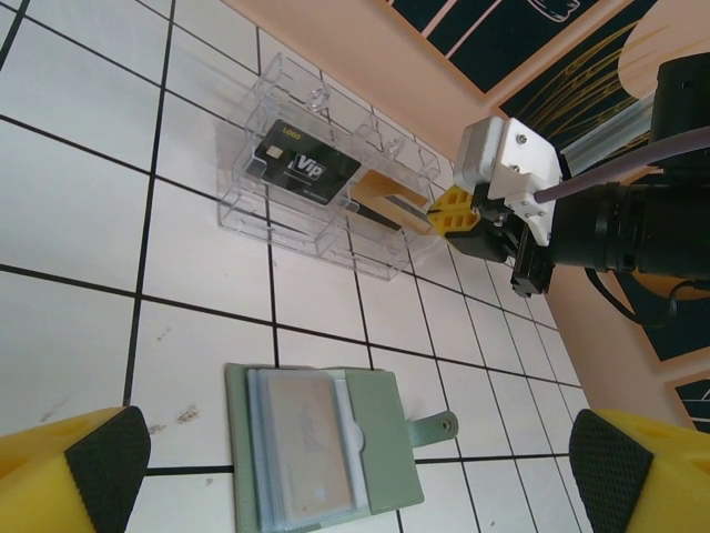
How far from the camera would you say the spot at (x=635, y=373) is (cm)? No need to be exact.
Looks like 70 cm.
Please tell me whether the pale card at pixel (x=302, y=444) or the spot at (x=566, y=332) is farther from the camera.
Farther: the spot at (x=566, y=332)
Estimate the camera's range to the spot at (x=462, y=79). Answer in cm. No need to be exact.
It's about 69 cm away.
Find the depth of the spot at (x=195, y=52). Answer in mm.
The camera is 421 mm from the spot at (x=195, y=52).
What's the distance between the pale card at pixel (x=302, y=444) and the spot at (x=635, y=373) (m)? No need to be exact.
I'd say 0.64 m.
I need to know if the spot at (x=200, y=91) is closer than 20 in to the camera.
Yes.
